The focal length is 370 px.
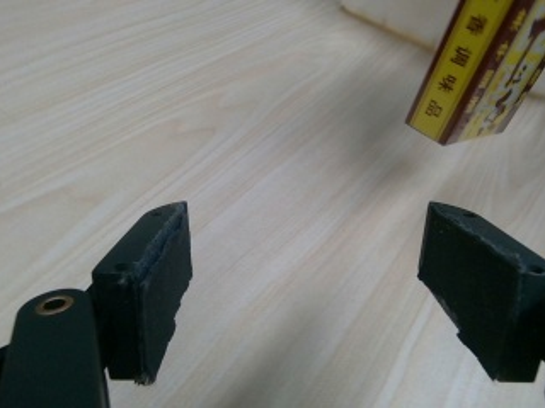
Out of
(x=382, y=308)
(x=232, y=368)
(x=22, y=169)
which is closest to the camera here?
(x=232, y=368)

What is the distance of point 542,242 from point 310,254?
13.6 cm

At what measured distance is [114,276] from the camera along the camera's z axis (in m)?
0.06

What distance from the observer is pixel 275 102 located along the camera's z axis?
25.5cm

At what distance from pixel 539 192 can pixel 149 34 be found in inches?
11.77

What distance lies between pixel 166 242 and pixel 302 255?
0.11 m

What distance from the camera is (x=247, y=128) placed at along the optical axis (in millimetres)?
235

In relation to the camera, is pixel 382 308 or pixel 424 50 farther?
pixel 424 50

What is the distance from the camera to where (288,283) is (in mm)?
171

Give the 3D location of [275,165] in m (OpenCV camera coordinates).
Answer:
(0.002, -0.022, 0.217)

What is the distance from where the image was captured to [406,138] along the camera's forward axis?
0.25 metres

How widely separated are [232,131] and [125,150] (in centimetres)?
6.4

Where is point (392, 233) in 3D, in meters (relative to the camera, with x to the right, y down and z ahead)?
(0.064, 0.016, 0.197)

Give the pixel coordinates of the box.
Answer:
(493, 63)

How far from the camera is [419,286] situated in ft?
0.59

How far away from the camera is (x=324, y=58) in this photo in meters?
0.30

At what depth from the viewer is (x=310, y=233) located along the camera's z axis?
190mm

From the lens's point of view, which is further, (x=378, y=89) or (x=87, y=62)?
(x=378, y=89)
